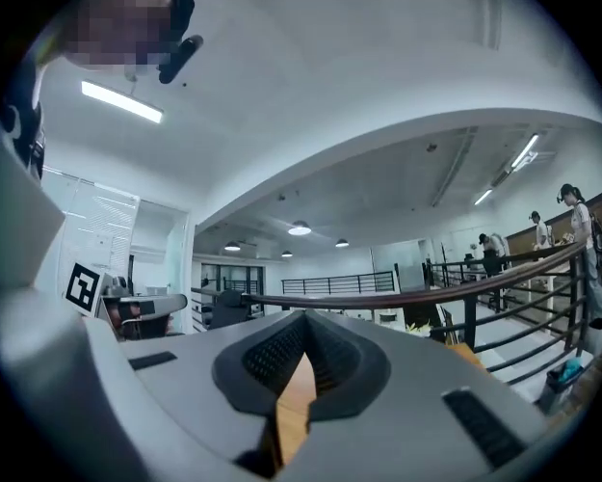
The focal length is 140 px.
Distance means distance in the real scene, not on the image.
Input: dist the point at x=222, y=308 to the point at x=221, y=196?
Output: 1.66 m
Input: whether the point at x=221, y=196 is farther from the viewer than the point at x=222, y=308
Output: Yep.
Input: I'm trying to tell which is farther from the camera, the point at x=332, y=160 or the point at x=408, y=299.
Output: Probably the point at x=332, y=160.
